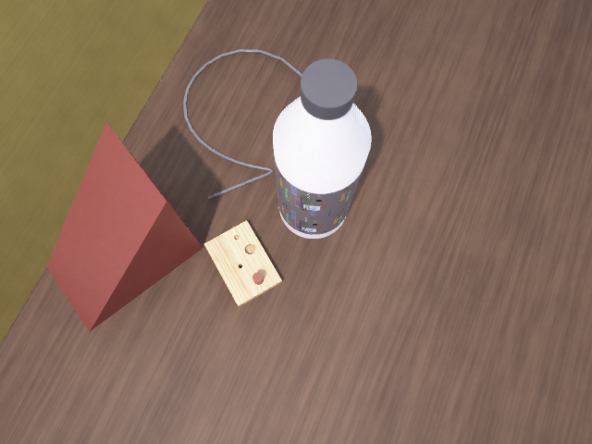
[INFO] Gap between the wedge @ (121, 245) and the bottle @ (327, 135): 8 cm
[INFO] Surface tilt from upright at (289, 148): 26 deg
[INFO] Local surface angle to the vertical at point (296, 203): 0 deg
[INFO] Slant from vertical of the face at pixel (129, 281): 0 deg
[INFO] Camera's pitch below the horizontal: 73 deg
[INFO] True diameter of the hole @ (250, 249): 1 cm
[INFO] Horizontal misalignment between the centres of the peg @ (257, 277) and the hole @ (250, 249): 3 cm
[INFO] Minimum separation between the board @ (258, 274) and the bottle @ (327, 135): 3 cm
